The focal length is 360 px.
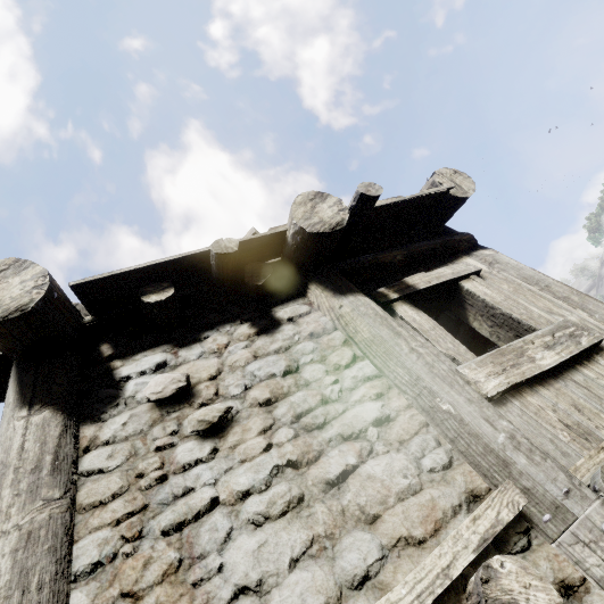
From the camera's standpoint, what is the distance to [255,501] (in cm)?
203

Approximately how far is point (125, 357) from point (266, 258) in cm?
170

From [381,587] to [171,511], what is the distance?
1137 mm

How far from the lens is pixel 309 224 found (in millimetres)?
3310

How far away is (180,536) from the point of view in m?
1.88

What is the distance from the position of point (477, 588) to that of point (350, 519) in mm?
623

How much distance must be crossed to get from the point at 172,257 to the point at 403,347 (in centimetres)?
208

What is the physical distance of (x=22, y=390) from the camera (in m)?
2.51

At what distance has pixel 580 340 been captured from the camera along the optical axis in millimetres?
3112

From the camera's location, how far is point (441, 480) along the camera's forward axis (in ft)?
6.91

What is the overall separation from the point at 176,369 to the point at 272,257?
5.32 ft

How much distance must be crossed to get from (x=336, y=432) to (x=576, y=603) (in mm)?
1334

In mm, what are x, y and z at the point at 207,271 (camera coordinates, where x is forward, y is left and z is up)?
(3604, 942, 307)

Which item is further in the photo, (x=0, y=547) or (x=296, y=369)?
(x=296, y=369)

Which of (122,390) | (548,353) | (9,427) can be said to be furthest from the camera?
(548,353)

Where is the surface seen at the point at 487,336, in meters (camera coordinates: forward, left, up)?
(3.85, -1.94, -0.36)

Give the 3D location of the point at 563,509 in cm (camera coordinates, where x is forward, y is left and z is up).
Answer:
(186, -131, -104)

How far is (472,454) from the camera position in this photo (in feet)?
7.13

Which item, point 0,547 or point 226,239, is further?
point 226,239

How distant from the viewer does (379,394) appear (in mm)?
2637

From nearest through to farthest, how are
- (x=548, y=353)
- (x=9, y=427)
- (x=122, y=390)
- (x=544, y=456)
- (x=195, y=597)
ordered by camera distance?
(x=195, y=597), (x=544, y=456), (x=9, y=427), (x=122, y=390), (x=548, y=353)

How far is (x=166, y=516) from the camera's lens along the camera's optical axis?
6.45ft
